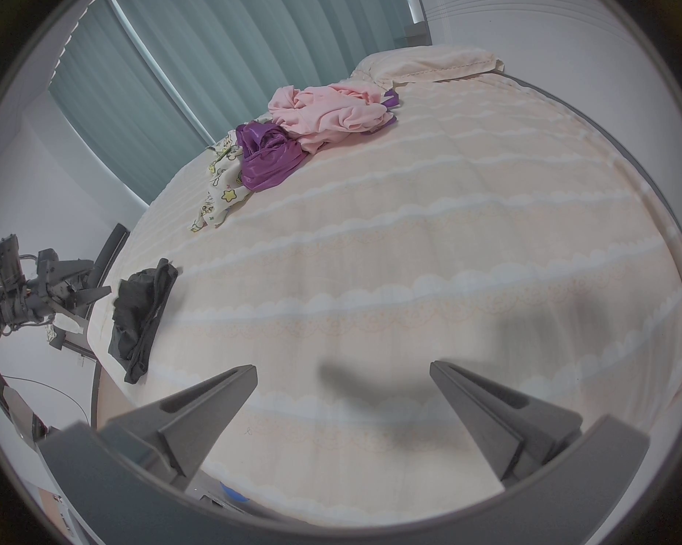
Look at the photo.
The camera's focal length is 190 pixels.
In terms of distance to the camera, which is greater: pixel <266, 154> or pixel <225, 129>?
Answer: Pixel <225, 129>.
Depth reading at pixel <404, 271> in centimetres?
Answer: 14.1 cm.
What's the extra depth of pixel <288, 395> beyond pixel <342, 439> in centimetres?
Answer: 2.5 cm.
